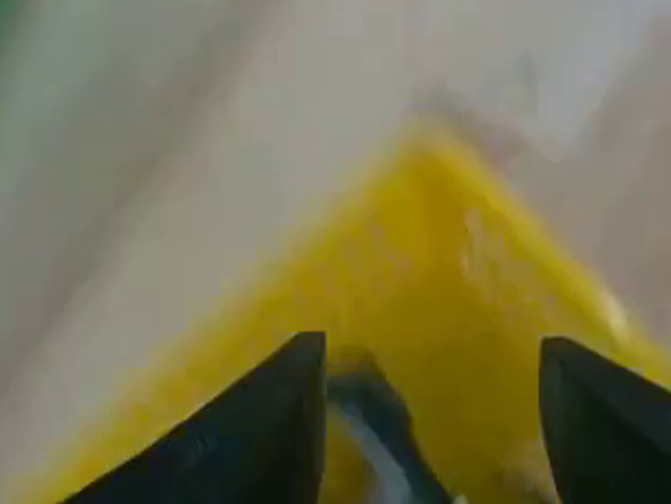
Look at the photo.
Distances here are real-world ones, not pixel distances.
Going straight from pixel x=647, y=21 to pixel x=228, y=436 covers 0.17 m.
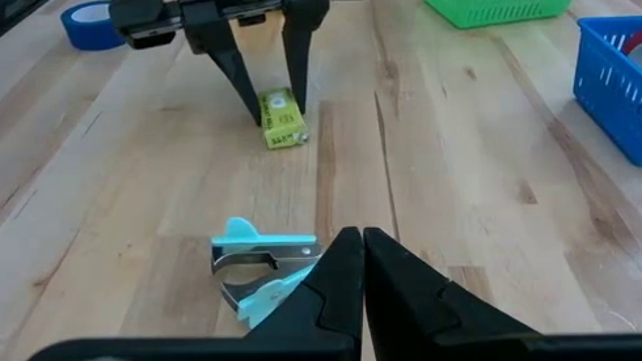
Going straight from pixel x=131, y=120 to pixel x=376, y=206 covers 0.19 m.
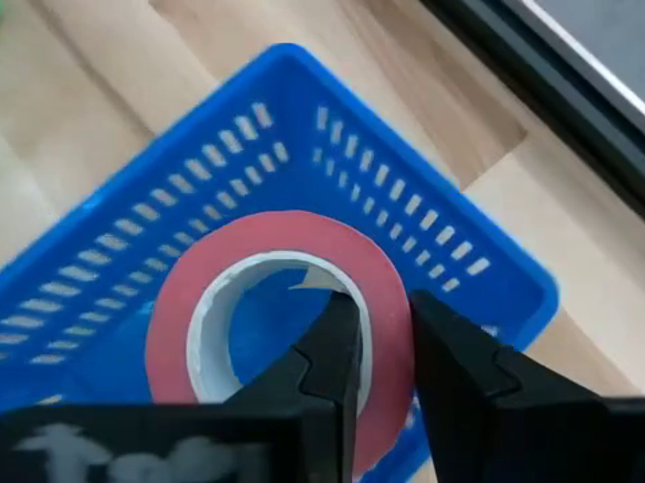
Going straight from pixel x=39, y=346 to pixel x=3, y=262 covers 0.06 m.
